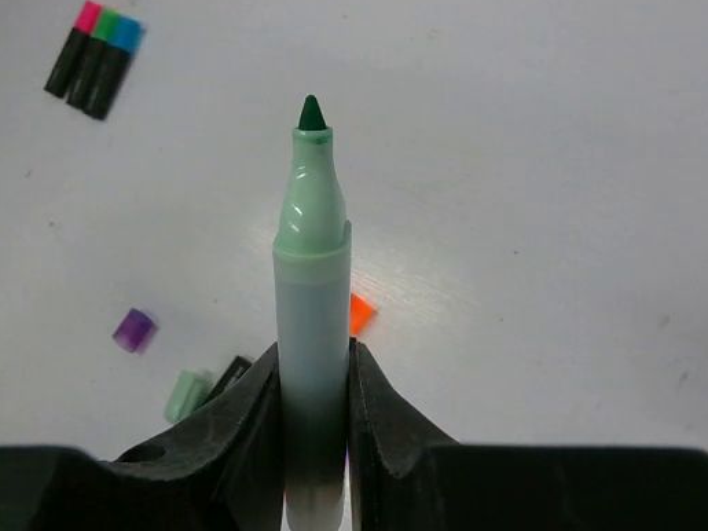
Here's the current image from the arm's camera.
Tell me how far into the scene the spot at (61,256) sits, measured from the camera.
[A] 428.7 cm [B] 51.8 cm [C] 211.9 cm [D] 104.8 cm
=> B
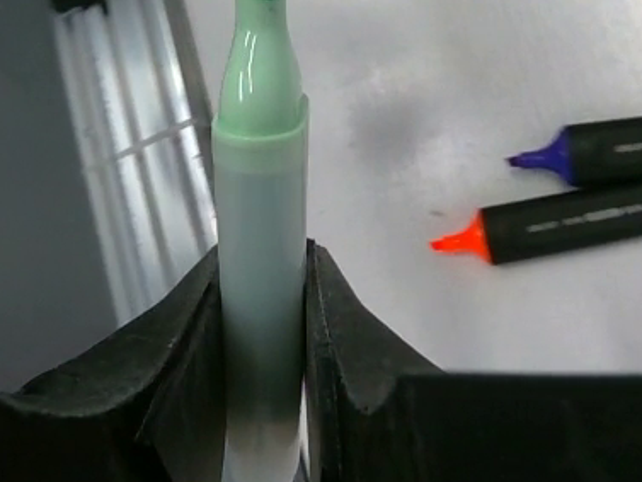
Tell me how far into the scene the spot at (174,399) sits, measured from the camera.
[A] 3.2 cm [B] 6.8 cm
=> B
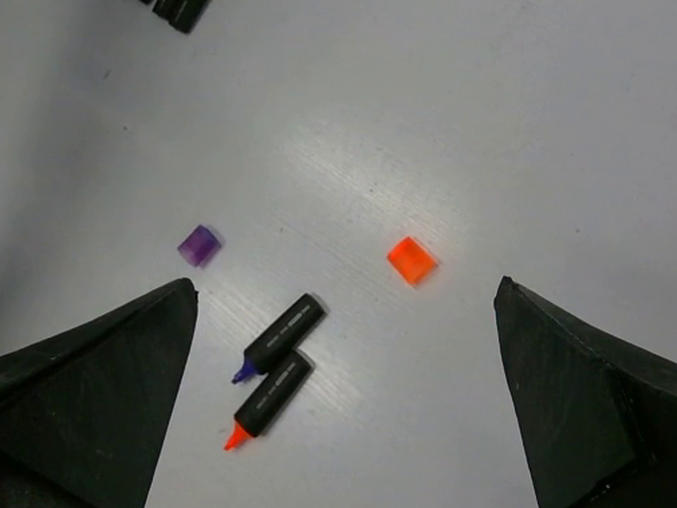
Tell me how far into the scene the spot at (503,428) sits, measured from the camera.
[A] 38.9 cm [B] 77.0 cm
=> A
